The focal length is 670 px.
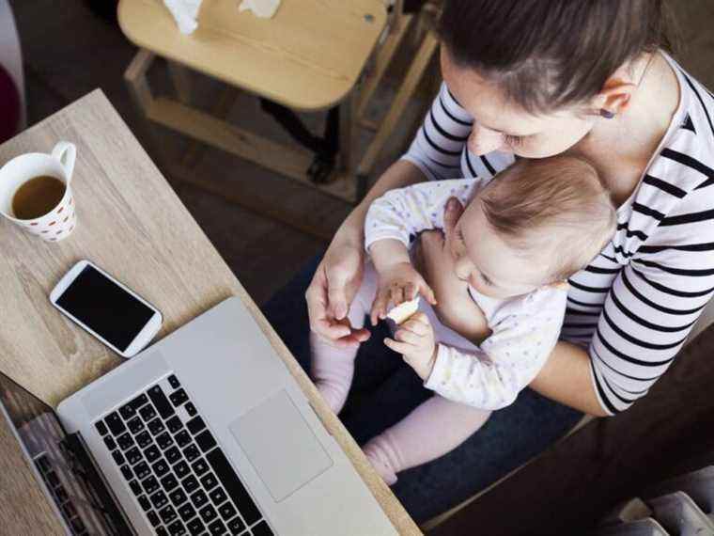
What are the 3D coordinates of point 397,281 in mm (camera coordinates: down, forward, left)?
(20, 953, -59)

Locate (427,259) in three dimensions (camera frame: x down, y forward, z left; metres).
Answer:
(-0.01, 1.07, -0.11)

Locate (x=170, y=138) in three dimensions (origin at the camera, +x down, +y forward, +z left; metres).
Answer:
(-0.38, 1.98, 0.55)

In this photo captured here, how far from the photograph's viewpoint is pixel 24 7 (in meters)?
2.08

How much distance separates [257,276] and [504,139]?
44.9 inches

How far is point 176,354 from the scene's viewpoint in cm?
89

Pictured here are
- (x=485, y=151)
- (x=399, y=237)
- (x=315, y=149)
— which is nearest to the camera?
(x=485, y=151)

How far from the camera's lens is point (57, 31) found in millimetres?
2061

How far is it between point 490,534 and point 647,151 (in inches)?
42.2

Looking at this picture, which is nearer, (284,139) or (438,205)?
(438,205)

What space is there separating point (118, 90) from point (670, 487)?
1.78 m

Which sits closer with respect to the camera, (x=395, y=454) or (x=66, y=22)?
(x=395, y=454)

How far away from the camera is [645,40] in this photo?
2.41ft

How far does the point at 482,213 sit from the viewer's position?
2.90ft

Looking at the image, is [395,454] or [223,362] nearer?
[223,362]

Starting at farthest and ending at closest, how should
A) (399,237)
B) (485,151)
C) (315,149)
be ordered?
(315,149) > (399,237) > (485,151)

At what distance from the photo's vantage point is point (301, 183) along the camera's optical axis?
1.92m

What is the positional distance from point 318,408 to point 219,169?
48.1 inches

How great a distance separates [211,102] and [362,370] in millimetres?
1141

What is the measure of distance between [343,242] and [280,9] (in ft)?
1.91

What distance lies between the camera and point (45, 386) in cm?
87

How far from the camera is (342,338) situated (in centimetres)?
95

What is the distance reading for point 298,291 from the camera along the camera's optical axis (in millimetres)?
1197
